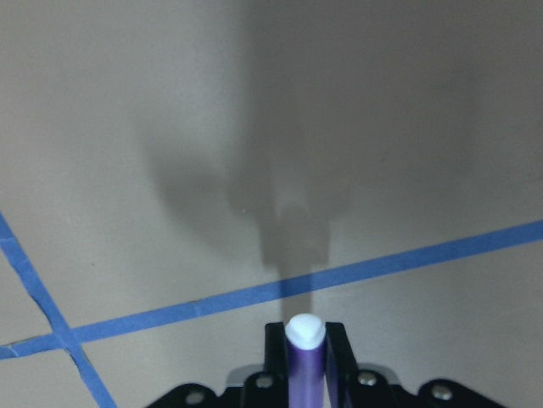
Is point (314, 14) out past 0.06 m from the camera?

yep

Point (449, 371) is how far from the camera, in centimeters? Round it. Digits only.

21

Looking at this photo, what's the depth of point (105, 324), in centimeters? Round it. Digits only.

20

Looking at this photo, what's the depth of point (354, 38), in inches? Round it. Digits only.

6

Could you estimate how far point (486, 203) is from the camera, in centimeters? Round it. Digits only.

17

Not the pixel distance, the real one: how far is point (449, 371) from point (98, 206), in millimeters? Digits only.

193

